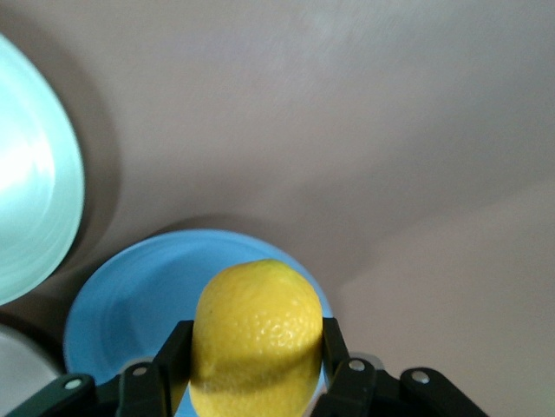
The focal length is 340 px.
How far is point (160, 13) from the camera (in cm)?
20.7
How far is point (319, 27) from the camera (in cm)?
21.6
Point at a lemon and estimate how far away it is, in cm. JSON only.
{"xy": [257, 330], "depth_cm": 12.6}
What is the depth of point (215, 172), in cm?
23.8
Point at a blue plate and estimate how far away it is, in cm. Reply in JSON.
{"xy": [132, 303], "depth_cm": 25.1}
